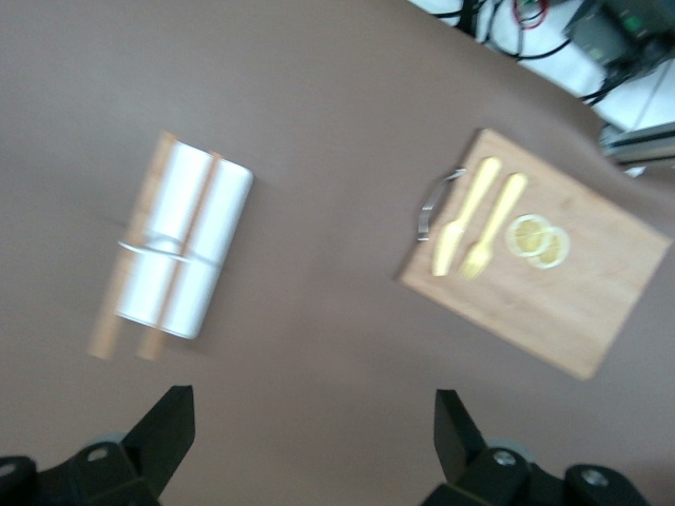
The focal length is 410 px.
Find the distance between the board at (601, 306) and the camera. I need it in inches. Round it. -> It's about 23 in away.
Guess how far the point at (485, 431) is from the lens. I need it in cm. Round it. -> About 61 cm.
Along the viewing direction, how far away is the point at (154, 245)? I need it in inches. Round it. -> 21 in from the camera.
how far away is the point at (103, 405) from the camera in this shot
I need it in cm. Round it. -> Somewhere near 55 cm.
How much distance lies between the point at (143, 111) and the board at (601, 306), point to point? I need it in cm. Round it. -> Around 69 cm.
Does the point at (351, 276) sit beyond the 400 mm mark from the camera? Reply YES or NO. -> YES
